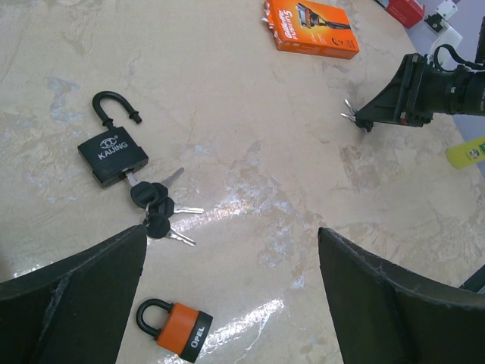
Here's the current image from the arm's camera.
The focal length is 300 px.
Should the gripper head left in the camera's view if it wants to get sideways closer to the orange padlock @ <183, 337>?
yes
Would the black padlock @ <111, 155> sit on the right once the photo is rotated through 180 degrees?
yes
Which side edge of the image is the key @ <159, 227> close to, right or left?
left
